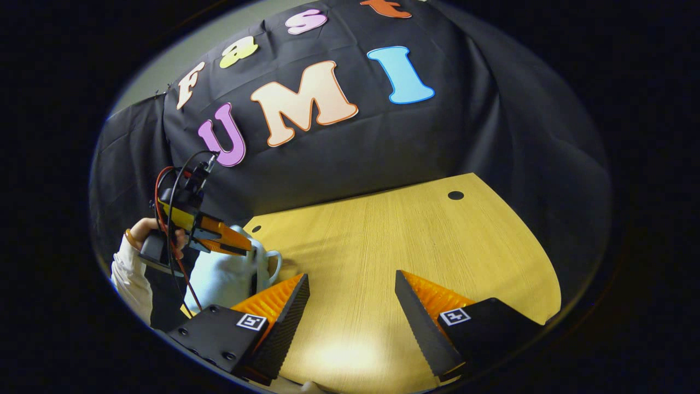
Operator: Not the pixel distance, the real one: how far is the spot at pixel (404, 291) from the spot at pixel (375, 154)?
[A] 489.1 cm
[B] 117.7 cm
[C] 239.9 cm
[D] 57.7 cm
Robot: D
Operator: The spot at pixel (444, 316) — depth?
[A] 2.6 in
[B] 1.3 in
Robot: A
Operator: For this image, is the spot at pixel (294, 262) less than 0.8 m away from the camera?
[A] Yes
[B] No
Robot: A
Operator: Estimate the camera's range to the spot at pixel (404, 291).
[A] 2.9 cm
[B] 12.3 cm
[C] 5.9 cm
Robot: B
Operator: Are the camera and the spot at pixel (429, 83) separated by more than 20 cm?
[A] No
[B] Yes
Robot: B
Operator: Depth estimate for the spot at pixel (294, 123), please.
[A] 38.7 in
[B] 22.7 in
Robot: B
